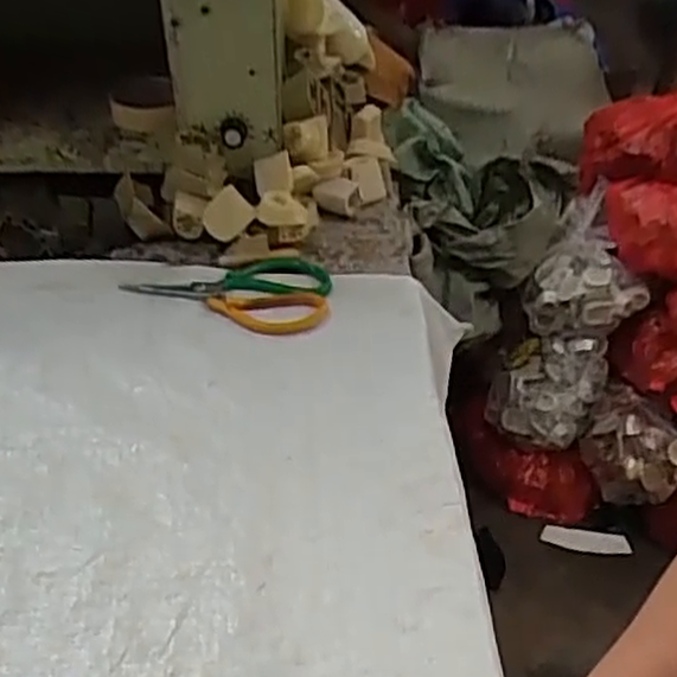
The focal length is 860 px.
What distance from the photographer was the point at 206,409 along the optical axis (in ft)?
2.345

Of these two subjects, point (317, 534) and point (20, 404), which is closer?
point (317, 534)

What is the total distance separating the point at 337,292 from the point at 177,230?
183 millimetres

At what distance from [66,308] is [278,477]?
279mm

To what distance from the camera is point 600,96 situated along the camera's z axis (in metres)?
1.817

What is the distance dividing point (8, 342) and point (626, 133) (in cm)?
113.2

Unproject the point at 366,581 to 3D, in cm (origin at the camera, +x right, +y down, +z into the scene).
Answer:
(2.0, 17.3, 59.0)

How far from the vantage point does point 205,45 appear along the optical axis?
32.66 inches

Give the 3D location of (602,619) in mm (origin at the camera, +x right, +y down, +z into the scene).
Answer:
(452, 477, 1402)

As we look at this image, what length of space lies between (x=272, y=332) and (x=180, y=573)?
0.271 m

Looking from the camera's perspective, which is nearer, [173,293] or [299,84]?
[173,293]

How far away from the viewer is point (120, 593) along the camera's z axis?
0.574 m

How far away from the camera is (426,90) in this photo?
5.386 feet

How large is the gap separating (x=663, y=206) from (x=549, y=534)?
581mm

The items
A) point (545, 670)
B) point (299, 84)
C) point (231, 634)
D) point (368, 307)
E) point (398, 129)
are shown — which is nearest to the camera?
point (231, 634)

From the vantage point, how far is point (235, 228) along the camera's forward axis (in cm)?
86.9

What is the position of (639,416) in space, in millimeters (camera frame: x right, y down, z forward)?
(519, 138, 1480)

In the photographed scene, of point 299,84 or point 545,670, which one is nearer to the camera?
point 299,84

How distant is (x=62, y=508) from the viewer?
0.626 metres

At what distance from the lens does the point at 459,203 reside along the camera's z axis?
1498 mm

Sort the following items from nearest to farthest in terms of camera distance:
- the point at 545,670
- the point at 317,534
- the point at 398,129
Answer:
the point at 317,534 < the point at 545,670 < the point at 398,129

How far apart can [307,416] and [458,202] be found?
862 mm

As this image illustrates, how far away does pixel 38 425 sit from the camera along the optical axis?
690mm
